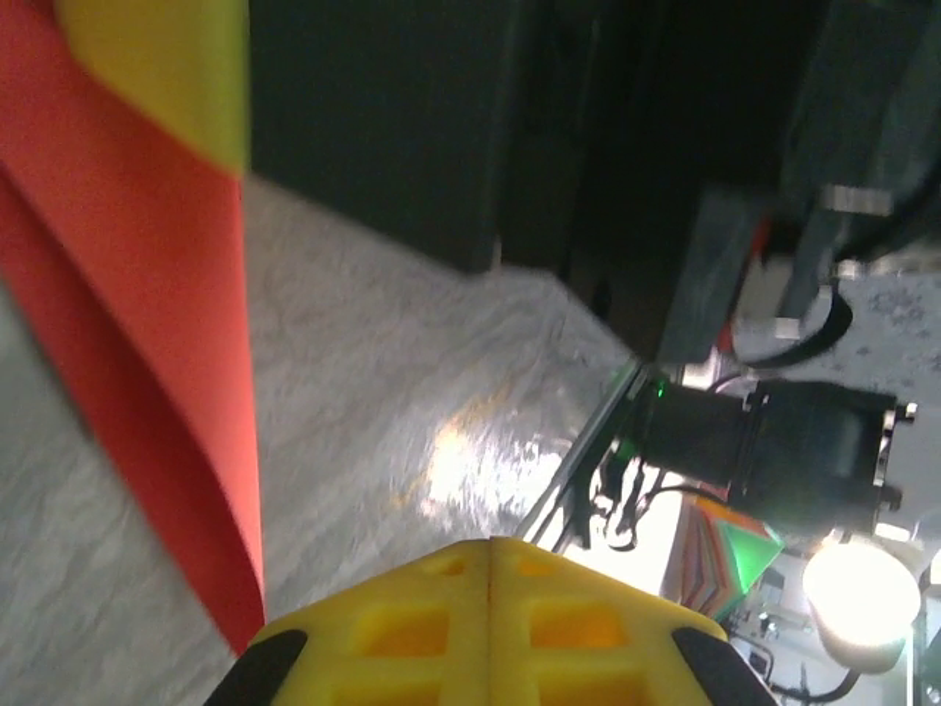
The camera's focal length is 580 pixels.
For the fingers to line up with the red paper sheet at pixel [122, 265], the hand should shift 61 mm to the left.
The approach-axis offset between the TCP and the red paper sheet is 23 mm.
